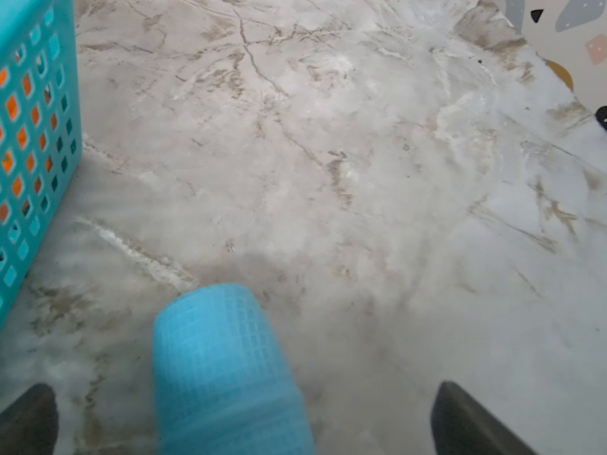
more remote of the surface at (286, 302) and the surface at (556, 126): the surface at (556, 126)
range to the surface at (316, 125): 225 mm
estimated depth of the surface at (231, 187): 194 mm
